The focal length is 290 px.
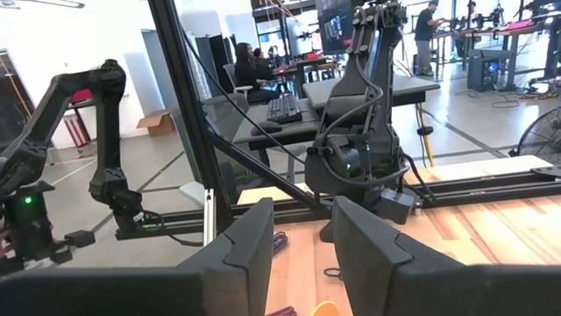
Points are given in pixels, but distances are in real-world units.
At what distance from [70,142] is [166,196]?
3337mm

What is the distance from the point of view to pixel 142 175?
3578 mm

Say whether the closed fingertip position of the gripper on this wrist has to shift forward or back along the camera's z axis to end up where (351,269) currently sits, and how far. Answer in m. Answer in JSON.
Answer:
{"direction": "back", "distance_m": 0.024}

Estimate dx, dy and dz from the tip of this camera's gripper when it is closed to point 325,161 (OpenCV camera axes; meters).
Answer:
(0.052, -0.017, 0.262)

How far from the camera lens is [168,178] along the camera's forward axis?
335.8cm

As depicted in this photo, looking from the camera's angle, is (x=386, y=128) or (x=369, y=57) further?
(x=386, y=128)

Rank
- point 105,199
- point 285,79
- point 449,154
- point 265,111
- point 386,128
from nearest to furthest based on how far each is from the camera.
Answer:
point 386,128 < point 105,199 < point 265,111 < point 449,154 < point 285,79

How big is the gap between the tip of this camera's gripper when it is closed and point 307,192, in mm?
515

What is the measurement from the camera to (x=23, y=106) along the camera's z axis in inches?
180.19

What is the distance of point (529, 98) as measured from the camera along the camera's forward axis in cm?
357.6

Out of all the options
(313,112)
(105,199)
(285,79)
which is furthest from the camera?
(285,79)

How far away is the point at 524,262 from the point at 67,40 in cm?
605.2

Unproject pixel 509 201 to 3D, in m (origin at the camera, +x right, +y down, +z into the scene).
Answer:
(0.465, 0.083, 0.561)

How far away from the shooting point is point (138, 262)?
1.928 meters

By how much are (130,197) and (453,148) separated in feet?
9.436

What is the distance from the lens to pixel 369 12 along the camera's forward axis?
46.8 cm

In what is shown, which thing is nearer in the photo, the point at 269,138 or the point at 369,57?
the point at 369,57

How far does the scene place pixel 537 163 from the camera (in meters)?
0.643

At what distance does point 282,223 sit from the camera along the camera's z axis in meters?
0.630

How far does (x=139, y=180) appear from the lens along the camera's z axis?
3.460 metres

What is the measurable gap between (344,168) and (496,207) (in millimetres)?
403

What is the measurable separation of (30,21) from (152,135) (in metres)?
2.469

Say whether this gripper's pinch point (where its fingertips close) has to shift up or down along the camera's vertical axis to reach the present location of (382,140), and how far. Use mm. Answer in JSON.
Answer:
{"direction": "up", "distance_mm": 55}

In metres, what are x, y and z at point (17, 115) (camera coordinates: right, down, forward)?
(-4.260, -0.724, 4.571)

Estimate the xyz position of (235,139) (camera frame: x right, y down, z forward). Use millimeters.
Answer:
(-168, -81, 1111)

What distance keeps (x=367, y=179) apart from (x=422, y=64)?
484.4cm

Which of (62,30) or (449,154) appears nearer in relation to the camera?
(449,154)
